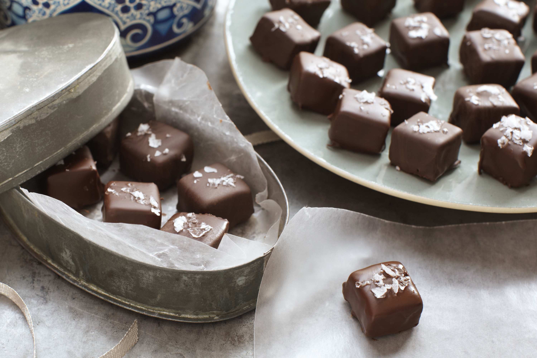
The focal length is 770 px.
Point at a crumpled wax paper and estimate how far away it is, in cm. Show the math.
Pixel: (211, 146)
Opposite edges: (176, 266), (185, 63)
Span in the image = √((185 - 176)² + (266 - 63)²) = 203 px
Physical span ≈ 8.5 cm
Depth = focal length × physical span / span in the image = 770 × 8.5 / 203 = 32.2 cm
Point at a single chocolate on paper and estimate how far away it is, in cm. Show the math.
Pixel: (383, 299)
Opposite edges: (350, 274), (417, 324)
Span in the image = √((417 - 350)² + (324 - 274)²) = 84 px
Physical span ≈ 3.0 cm
Depth = focal length × physical span / span in the image = 770 × 3.0 / 84 = 27.5 cm
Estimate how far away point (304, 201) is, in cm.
33.8
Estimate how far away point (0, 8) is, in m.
0.36
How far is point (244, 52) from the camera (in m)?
0.36
